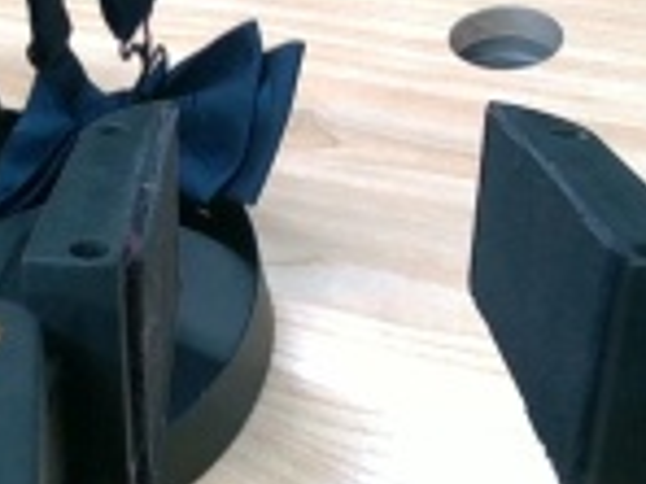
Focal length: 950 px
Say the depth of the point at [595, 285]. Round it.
Approximately 8 cm.

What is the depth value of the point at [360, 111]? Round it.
It's 40 cm away.

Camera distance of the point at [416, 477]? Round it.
About 28 cm from the camera.

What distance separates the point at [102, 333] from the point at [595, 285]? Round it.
I'd say 4 cm.

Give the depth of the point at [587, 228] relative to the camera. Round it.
It's about 8 cm away.

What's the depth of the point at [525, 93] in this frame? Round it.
The depth is 39 cm.

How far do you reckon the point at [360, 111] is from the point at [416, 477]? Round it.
Best guess: 17 cm.

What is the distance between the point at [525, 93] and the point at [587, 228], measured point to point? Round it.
Around 33 cm.

